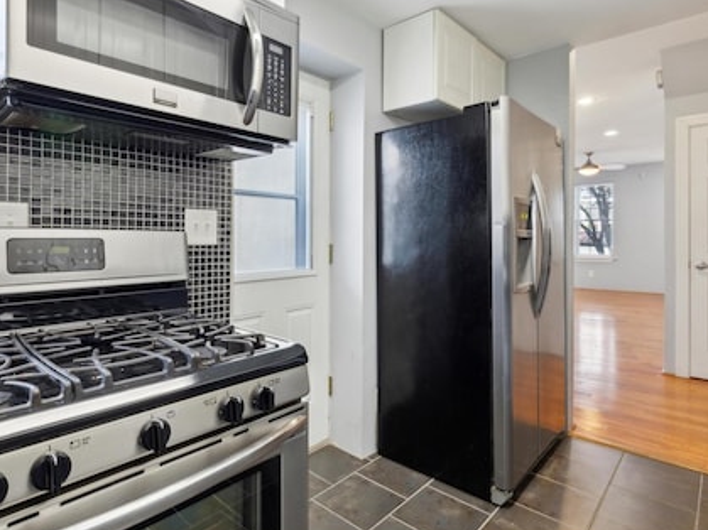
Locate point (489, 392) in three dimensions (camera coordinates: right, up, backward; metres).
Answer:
(0.58, -0.56, -2.09)

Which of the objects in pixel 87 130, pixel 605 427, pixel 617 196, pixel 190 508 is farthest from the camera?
pixel 617 196

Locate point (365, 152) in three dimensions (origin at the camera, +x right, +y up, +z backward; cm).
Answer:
(5, 63, -244)

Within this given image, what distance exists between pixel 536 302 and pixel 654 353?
339 centimetres

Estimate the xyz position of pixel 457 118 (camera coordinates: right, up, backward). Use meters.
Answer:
(0.48, 0.70, -2.13)

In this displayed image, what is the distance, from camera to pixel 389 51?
2.52 meters

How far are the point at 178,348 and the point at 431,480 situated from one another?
1.76 m

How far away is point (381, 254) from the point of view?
251cm

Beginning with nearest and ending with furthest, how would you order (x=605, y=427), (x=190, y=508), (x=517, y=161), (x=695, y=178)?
(x=190, y=508) < (x=517, y=161) < (x=605, y=427) < (x=695, y=178)

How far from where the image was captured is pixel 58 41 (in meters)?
0.87

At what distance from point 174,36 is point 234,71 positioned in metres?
0.17

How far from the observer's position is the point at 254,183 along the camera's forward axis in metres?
2.17

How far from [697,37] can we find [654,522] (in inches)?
129

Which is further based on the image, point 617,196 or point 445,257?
point 617,196

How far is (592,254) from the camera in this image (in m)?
9.91

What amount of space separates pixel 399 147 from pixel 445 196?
400 mm

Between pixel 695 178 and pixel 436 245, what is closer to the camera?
pixel 436 245

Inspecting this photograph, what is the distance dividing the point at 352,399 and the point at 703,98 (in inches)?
147

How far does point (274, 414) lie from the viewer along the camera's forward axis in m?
1.04

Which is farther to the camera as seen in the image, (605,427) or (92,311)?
(605,427)

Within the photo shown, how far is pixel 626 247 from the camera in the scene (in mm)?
9394

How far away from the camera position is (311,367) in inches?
98.6

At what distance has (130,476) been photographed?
2.53 ft
